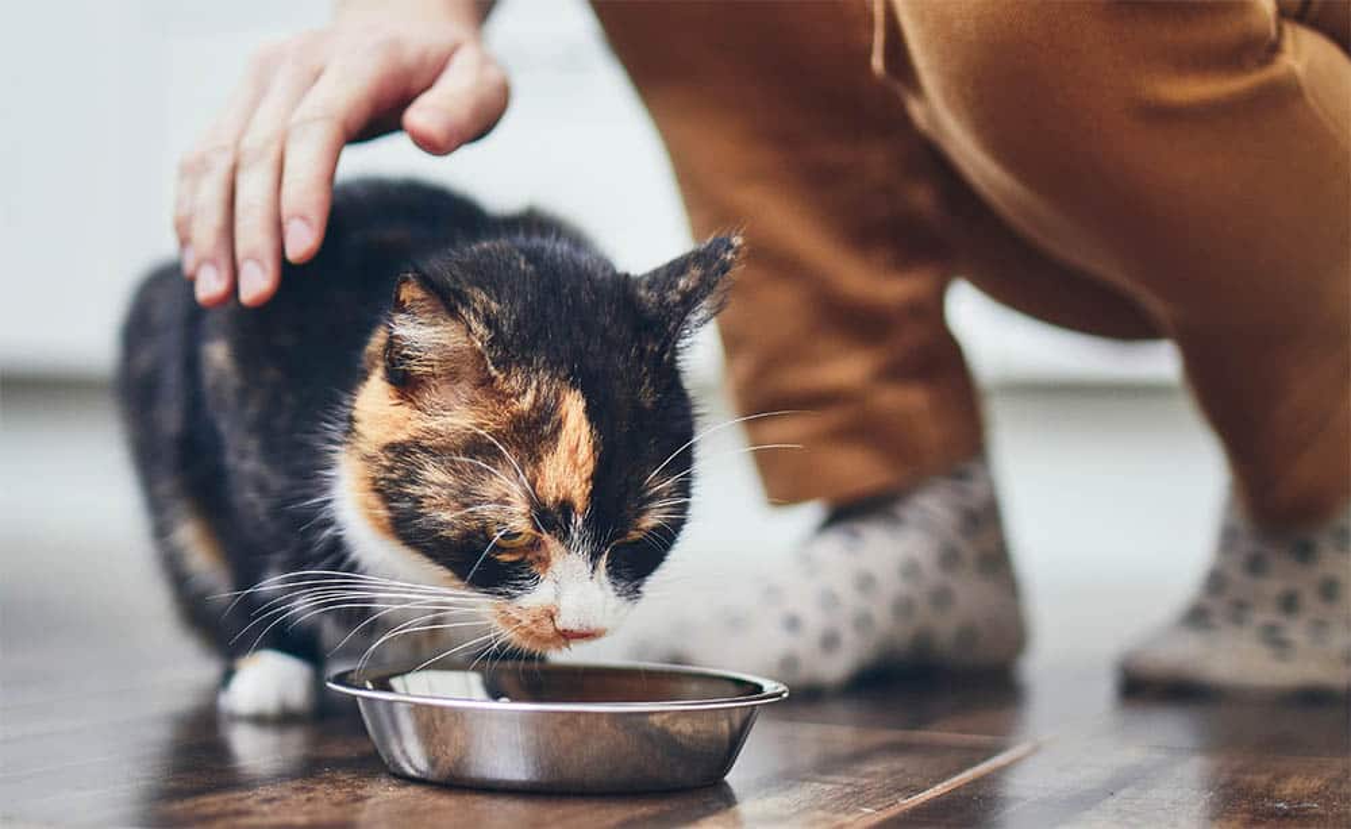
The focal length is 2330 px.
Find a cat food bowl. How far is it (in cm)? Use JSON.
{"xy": [559, 723], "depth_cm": 78.6}
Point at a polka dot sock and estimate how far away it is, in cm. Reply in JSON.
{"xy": [869, 593], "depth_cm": 112.0}
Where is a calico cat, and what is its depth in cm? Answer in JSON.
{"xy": [416, 440], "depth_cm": 87.6}
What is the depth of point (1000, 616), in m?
1.181
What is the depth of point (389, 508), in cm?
89.1
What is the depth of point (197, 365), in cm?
103.1
